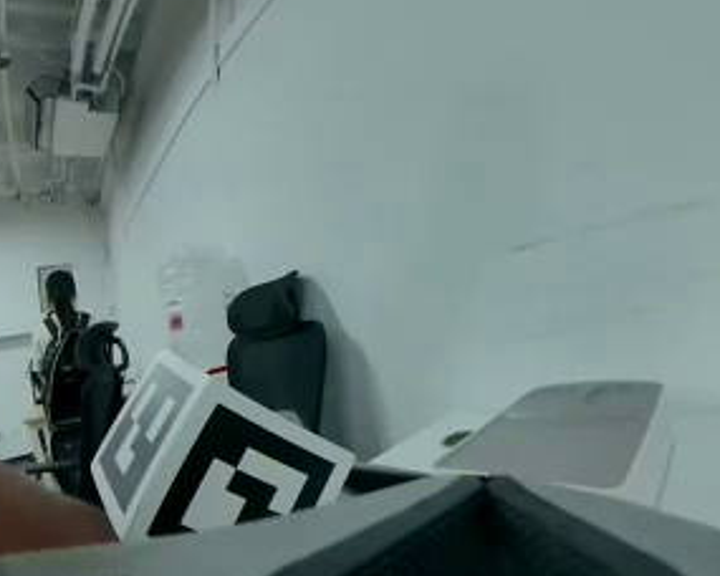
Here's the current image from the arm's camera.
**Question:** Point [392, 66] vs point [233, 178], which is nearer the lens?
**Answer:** point [392, 66]

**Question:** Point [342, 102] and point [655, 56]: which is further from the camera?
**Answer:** point [342, 102]

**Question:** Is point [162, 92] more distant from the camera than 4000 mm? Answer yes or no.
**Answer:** no

